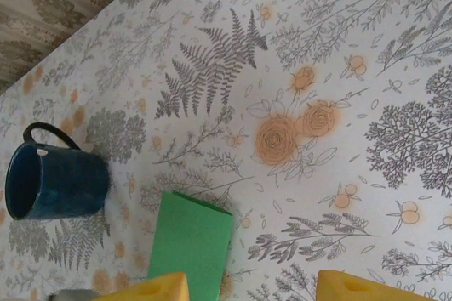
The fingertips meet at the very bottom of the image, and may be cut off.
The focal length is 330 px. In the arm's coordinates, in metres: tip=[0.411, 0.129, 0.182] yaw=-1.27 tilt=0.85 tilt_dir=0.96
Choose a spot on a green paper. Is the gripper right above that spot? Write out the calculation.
Green paper: pixel (193, 230)
Spot straight below the gripper: (391, 249)
Offset right in the image ~ -0.170 m
Offset up in the image ~ 0.016 m
Image right, in the arm's axes = (cos(yaw), sin(yaw)) = (cos(-1.27), sin(-1.27)) = (0.296, -0.955)
Image up, in the arm's axes = (-sin(yaw), cos(yaw)) = (0.955, 0.296)
Move = offset right * image right + offset up * image up = -0.170 * (0.296, -0.955) + 0.016 * (0.955, 0.296) = (-0.035, 0.167) m
New position = tip + move = (0.411, 0.129) + (-0.035, 0.167) = (0.376, 0.296) m
Length of the move = sqrt((-0.035)**2 + 0.167**2) = 0.171 m
Lined up (within 0.02 m)? 0.171 >= 0.02, so no
